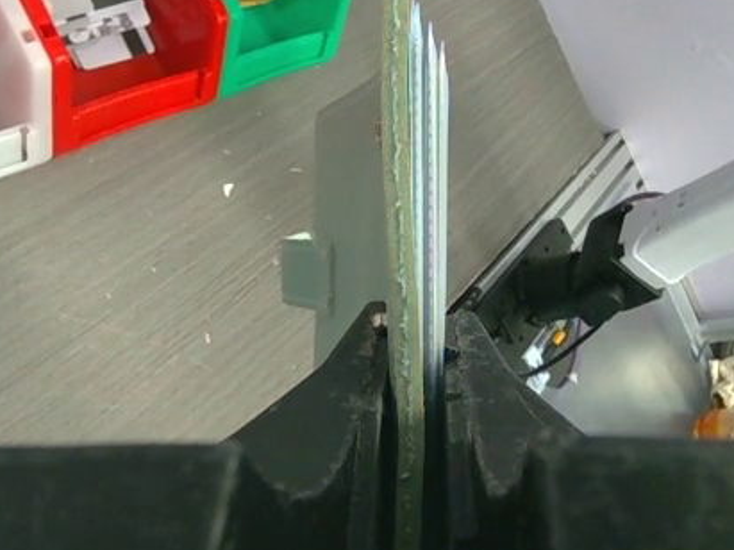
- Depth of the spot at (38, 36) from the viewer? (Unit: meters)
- 0.40 m
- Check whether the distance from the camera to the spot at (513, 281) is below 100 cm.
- yes
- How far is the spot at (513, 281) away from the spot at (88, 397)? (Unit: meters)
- 0.41 m
